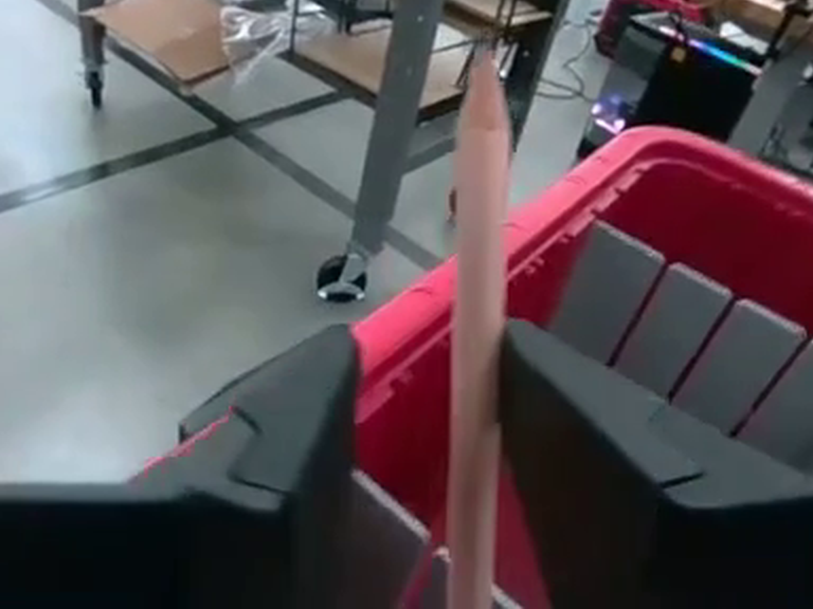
The TCP, moving up or down in the tool frame to center on the slim wooden stick, needs to go 0.04 m up.
The picture puts the slim wooden stick at a depth of 0.09 m.
